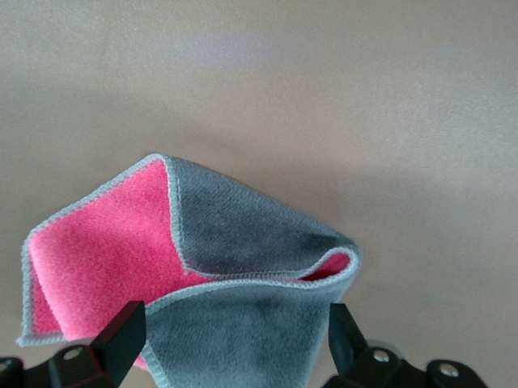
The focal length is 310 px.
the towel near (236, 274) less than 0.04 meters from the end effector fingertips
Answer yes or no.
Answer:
yes
